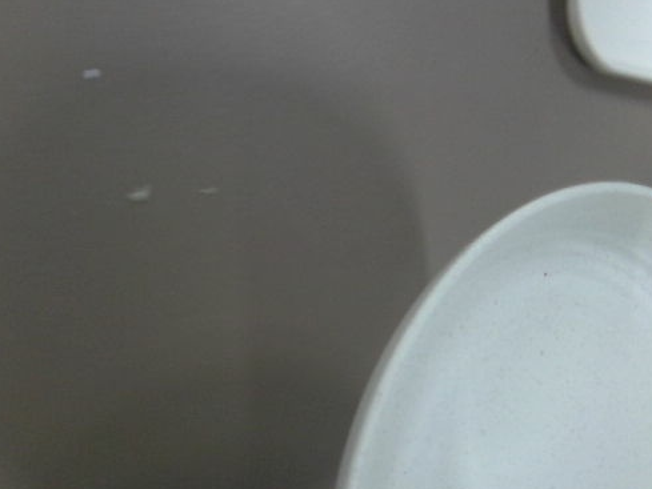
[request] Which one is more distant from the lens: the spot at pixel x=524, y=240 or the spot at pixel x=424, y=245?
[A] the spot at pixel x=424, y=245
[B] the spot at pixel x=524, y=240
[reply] A
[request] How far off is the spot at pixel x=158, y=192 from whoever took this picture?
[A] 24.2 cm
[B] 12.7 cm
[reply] A
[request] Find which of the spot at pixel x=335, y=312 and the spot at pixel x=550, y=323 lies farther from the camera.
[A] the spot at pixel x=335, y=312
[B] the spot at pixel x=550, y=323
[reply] A
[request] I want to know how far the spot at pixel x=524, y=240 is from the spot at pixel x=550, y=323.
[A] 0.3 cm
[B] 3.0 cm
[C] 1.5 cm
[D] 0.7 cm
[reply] B
